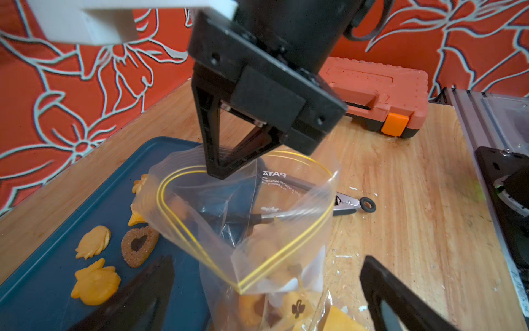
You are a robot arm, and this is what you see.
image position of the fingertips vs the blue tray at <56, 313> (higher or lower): Higher.
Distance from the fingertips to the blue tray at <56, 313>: 296 mm.
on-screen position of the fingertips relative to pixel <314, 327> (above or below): Above.
